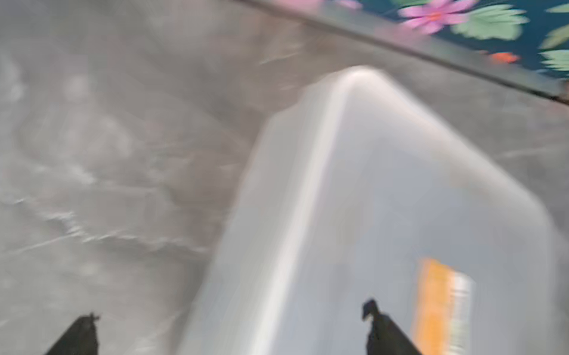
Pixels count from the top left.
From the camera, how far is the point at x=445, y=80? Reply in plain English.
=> The depth is 14.7 in.
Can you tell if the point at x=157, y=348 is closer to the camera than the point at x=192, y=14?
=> Yes
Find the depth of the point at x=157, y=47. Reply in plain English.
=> The depth is 8.9 in.
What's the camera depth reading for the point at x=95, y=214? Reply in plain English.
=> 7.8 in from the camera.
